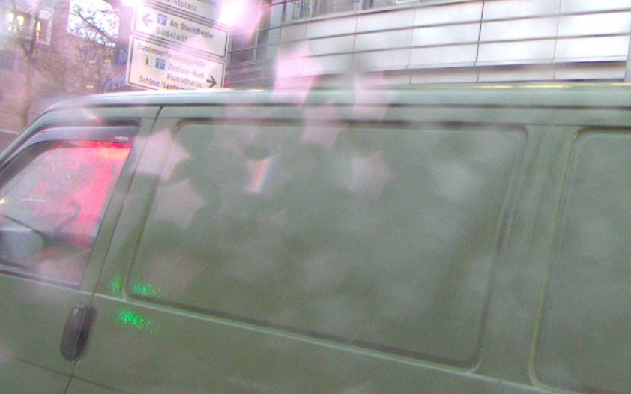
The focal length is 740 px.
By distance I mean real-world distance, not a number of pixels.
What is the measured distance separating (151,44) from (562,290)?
51.8ft

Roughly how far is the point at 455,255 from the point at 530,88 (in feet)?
1.54

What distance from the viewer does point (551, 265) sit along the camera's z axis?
1.34 m

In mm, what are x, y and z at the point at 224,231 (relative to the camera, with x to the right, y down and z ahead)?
(-238, 91, 2044)

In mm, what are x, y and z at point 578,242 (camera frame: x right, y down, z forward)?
(480, 78, 1302)

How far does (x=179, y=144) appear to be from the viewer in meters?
2.21

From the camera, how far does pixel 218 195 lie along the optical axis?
2100 millimetres

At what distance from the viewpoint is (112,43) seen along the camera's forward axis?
16254 millimetres

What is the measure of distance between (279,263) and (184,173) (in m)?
0.60

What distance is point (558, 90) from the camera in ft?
5.33

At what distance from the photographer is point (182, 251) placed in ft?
6.83

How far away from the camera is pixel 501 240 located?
54.5 inches

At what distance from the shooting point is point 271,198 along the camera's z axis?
1853 mm

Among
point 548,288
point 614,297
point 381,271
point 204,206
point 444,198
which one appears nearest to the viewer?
point 614,297

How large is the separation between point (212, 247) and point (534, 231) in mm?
969

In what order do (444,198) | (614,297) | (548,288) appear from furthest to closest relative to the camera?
(444,198), (548,288), (614,297)

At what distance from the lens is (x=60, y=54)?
16.1 metres

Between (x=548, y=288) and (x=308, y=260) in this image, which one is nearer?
(x=548, y=288)

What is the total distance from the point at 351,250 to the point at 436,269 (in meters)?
0.23

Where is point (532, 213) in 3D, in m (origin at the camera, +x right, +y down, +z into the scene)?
(0.41, 0.03, 1.35)

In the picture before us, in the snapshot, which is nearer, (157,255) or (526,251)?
(526,251)

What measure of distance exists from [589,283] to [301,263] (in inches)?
25.7

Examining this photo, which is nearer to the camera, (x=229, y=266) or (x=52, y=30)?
(x=229, y=266)
